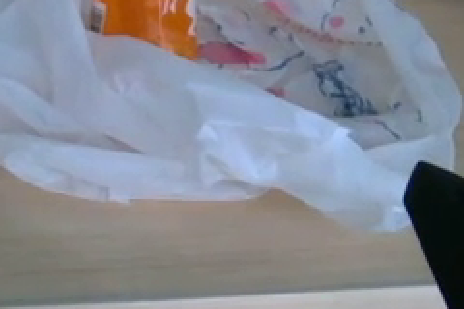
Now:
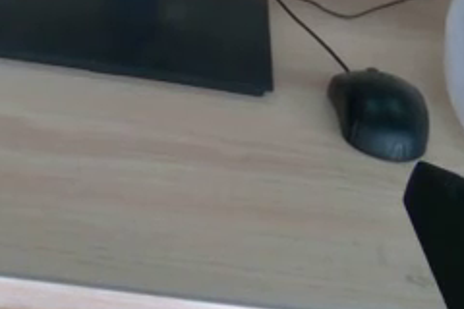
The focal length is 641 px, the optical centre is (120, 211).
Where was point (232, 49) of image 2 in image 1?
out of view
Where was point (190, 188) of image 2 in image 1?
out of view
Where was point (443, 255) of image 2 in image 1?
on the gripper
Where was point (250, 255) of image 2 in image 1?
out of view
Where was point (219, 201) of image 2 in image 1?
out of view
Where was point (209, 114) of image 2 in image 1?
out of view
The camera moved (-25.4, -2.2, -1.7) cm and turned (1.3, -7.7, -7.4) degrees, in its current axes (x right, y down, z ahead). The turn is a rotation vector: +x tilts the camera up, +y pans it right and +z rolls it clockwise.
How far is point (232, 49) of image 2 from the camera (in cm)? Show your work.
In image 1: out of view, so can't triangulate
Depth by eye ≈ 46.0 cm
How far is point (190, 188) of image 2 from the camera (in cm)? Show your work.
In image 1: out of view, so can't triangulate
Depth by eye ≈ 33.8 cm
